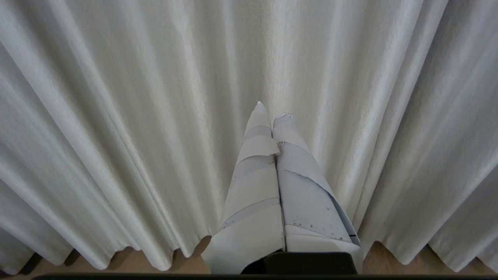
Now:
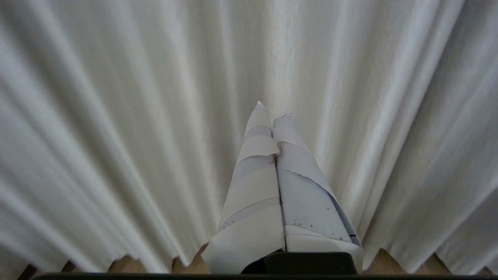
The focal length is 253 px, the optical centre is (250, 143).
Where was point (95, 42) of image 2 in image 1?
[106, 35]
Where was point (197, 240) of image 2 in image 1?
[198, 233]
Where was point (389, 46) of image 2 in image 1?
[380, 39]
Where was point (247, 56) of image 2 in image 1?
[248, 49]
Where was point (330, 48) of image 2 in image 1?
[326, 42]
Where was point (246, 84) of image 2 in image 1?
[247, 76]
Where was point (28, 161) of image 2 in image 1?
[37, 150]
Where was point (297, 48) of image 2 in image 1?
[295, 41]
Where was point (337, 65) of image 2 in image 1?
[333, 58]
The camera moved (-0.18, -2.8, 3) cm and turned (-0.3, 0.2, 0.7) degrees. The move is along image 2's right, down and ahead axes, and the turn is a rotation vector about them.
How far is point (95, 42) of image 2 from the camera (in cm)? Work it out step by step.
In image 1: (106, 35)
Lens distortion: small
Corrected for the turn = (106, 35) rotated by (0.3, -0.2, -0.7) degrees = (103, 35)
Shift in x = 103 − 95 = 8 px, too small to triangulate
Estimated depth ≈ 47.4 cm
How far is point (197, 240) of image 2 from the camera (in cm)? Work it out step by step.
In image 1: (198, 233)
Lens distortion: small
Corrected for the turn = (198, 233) rotated by (0.3, -0.2, -0.7) degrees = (198, 232)
Shift in y = 232 − 240 = -8 px, too small to triangulate
Estimated depth ≈ 107.8 cm
